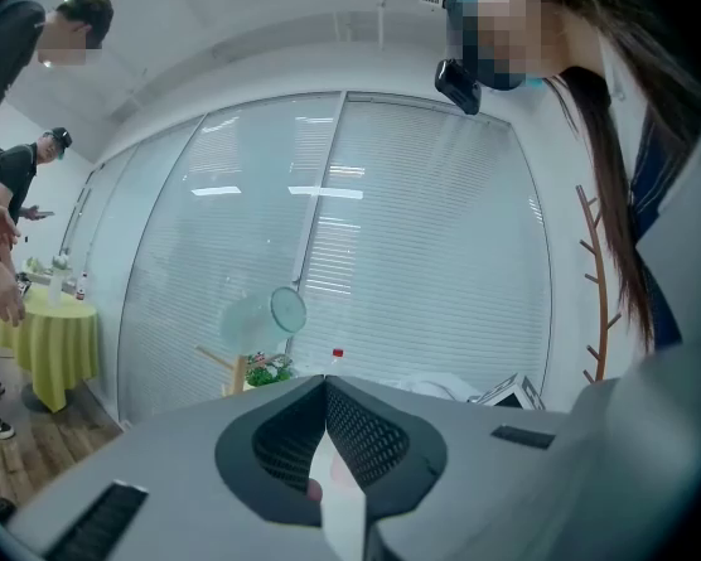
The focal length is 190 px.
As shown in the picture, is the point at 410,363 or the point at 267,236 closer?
the point at 410,363

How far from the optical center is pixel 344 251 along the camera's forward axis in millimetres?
710

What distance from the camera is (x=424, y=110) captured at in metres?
0.860

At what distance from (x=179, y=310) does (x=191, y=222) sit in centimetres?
45.1

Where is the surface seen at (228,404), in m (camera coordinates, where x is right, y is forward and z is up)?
(-0.052, 0.065, -0.055)

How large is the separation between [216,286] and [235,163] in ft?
2.223

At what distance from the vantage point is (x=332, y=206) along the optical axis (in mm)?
745

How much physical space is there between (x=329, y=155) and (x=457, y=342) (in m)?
0.949

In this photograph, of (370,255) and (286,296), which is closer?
(286,296)

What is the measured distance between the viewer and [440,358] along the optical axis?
0.626m

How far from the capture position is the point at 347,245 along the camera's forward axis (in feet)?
2.342

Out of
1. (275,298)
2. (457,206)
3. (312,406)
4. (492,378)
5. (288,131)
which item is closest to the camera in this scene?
(312,406)

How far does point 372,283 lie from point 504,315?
54.3 centimetres

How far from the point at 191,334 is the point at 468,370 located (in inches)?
44.33

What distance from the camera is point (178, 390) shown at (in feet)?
1.982

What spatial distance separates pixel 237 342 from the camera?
0.673ft

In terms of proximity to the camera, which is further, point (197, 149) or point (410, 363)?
point (197, 149)

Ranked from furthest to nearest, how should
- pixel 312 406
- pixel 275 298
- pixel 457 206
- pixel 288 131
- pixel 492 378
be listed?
pixel 288 131 > pixel 457 206 > pixel 492 378 > pixel 275 298 > pixel 312 406

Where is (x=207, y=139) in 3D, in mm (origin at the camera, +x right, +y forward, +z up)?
(-931, 882, 952)

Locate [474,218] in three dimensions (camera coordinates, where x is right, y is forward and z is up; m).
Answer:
(0.527, 0.719, 0.256)

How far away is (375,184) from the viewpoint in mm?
760

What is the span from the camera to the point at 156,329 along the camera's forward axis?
65.6 cm

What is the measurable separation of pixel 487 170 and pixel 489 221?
29.9cm
